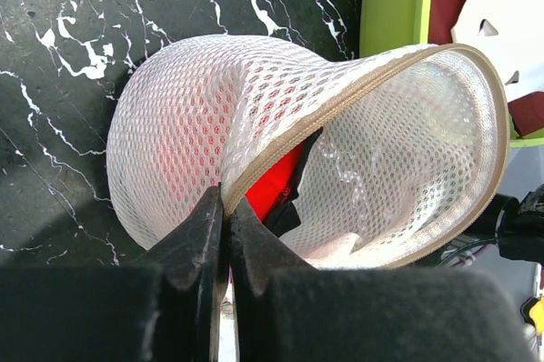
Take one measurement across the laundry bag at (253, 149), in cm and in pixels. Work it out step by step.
Actual size: about 19.8 cm
Edges: (108, 144), (504, 160)
Size in pixels = sqrt((504 - 108)^2 + (160 - 144)^2) = 396 px
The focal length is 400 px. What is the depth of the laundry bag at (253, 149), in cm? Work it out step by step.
Depth = focal length * actual size / size in pixels = 400 * 19.8 / 396 = 20.0 cm
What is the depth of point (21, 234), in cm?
22.6
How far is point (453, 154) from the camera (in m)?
0.186
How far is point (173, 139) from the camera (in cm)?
17.5
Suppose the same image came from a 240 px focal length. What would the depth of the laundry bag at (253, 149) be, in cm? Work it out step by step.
Depth = focal length * actual size / size in pixels = 240 * 19.8 / 396 = 12.0 cm
